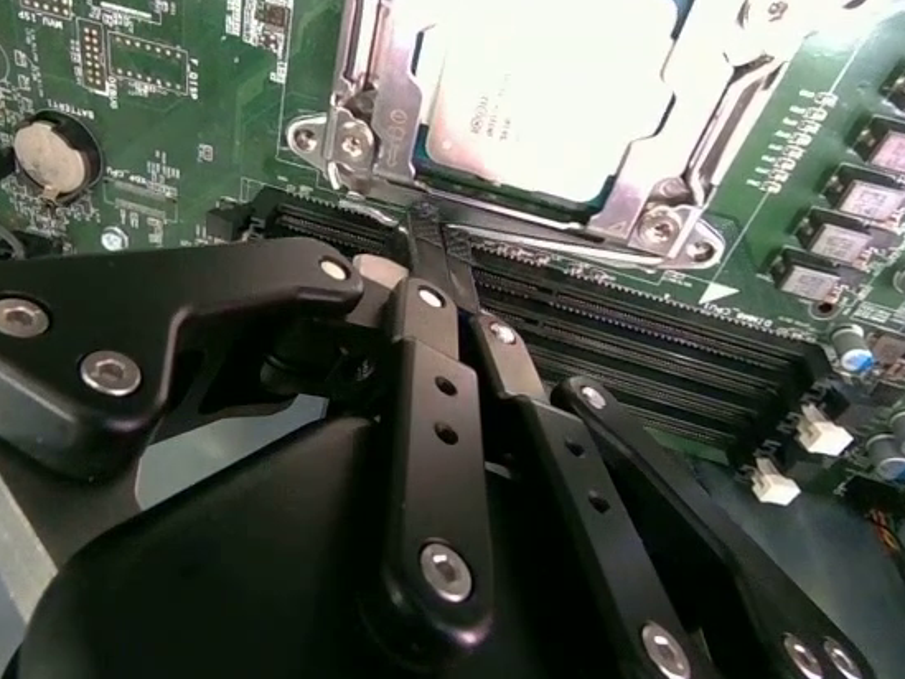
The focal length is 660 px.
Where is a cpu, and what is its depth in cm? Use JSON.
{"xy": [553, 70], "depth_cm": 12.5}
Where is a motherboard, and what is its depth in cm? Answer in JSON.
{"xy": [167, 53], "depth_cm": 15.0}
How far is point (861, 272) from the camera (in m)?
0.141
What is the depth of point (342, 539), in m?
0.070
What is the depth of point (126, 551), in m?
0.059
